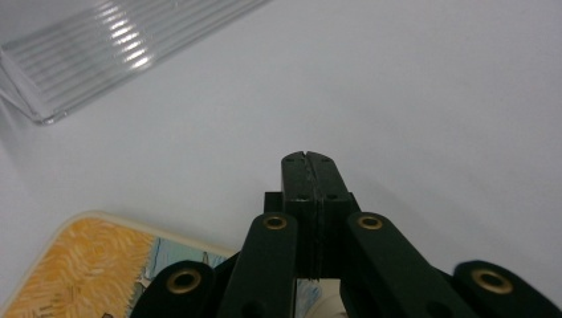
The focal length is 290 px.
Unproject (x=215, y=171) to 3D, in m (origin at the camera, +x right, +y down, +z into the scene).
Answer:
(-0.034, 0.007, 0.152)

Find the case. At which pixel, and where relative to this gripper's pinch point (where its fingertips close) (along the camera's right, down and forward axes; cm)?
(86, 264), offset (-8.7, 3.6, 0.3)

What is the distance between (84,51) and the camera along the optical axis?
0.200 metres

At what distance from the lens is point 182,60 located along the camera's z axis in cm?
19.9

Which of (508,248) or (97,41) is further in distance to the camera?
(97,41)

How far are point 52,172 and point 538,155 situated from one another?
260 mm

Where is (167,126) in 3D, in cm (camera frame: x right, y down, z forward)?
(-6.6, -1.9, 16.8)

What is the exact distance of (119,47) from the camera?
202 mm

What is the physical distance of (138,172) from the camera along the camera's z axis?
0.153 m

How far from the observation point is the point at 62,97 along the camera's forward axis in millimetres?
181

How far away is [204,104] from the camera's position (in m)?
0.177

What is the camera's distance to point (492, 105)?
17.1 centimetres

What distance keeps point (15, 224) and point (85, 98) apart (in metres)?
0.082

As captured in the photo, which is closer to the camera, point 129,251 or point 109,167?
point 129,251

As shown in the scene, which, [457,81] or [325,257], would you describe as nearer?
[325,257]

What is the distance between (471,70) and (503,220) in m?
0.103

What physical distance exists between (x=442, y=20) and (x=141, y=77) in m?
0.222

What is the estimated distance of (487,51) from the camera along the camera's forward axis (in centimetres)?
19.6
